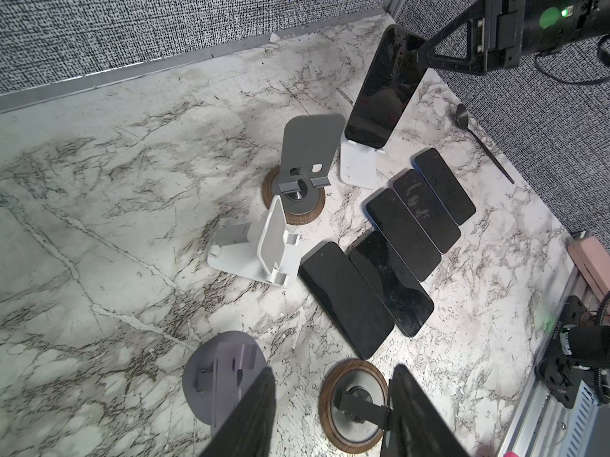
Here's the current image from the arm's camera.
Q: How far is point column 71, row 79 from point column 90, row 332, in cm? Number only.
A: 31.7
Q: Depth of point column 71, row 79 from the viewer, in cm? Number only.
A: 38.5
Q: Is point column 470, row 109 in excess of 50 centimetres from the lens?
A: Yes
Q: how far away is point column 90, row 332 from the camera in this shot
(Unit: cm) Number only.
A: 28.1
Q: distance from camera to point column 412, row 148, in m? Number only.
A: 0.489
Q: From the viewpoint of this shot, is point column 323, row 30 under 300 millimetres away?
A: No
